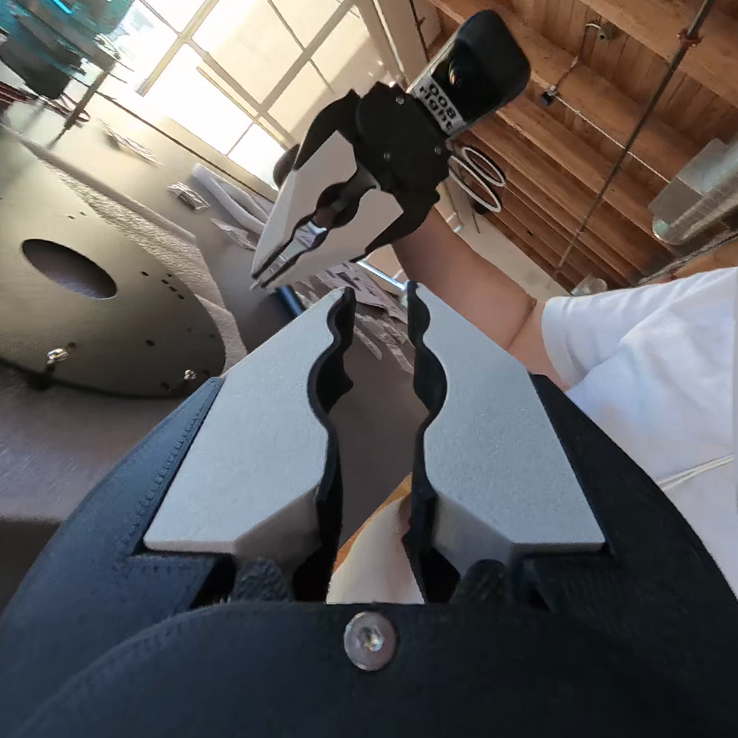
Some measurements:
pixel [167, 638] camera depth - 5.5 cm
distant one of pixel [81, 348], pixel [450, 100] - pixel [450, 100]
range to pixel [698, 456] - 24.0 cm
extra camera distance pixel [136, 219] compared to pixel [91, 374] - 15.2 cm
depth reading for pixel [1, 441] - 13.2 cm
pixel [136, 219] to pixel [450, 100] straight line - 23.0 cm
